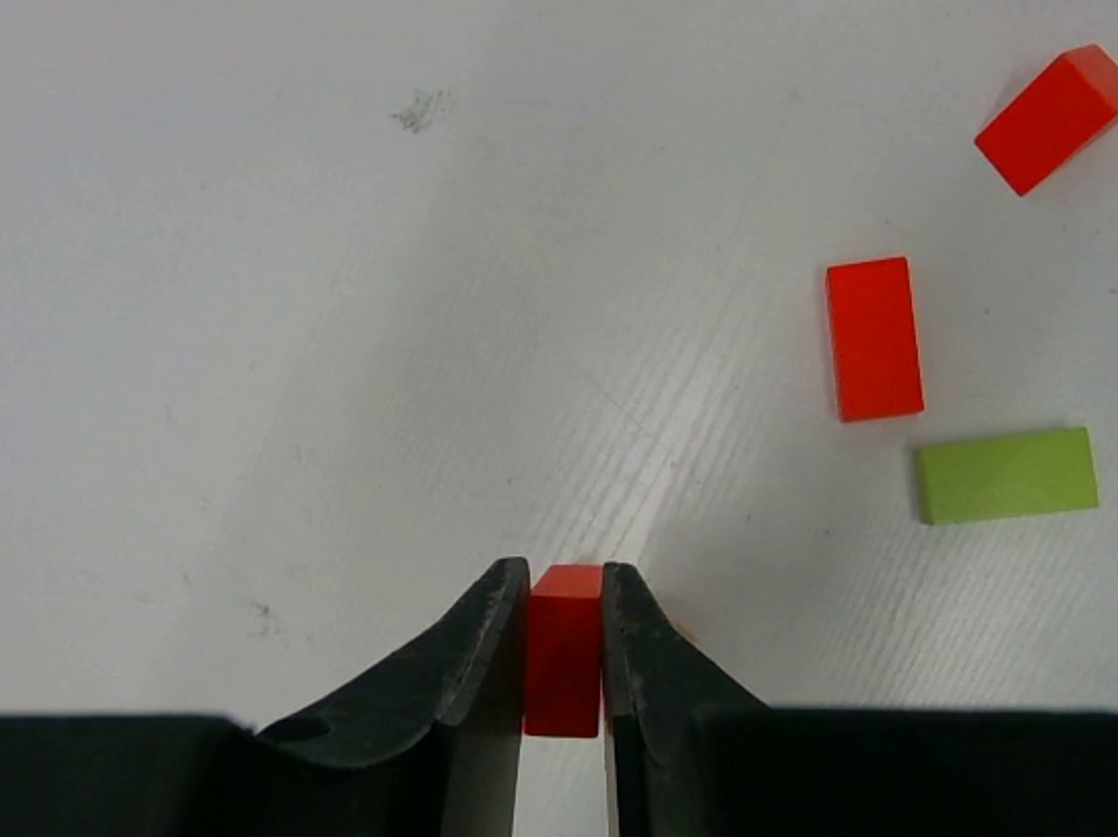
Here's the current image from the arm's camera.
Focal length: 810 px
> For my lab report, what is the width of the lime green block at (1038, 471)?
0.024 m.
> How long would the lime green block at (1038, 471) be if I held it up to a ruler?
0.051 m.
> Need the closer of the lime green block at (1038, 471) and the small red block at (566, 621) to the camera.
The small red block.
